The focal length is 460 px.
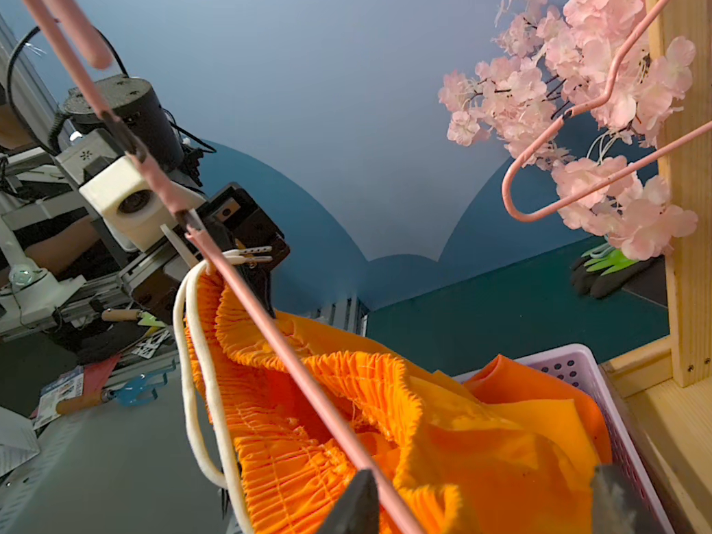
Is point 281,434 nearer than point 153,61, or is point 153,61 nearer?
point 281,434

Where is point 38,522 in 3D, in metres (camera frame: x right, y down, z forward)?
(-0.409, 0.321, 0.785)

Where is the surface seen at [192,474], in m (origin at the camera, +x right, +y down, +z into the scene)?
(-0.208, 0.262, 0.729)

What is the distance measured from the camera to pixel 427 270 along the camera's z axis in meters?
0.882

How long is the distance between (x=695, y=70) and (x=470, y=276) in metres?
0.599

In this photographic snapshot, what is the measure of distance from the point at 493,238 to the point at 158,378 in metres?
0.664

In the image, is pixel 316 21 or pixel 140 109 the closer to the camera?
pixel 140 109

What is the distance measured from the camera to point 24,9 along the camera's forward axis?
72.7 cm

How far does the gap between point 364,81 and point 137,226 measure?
1.624ft

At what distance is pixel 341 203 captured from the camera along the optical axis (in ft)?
2.753

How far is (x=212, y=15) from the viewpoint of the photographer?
0.717 metres

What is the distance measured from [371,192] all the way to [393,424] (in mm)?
618

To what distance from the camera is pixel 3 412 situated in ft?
3.165

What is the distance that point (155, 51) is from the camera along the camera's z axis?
0.754 m

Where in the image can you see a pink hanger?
(281, 350)

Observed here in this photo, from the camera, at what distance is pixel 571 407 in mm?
365

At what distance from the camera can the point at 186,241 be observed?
34.4 centimetres

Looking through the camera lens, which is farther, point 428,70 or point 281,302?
point 281,302
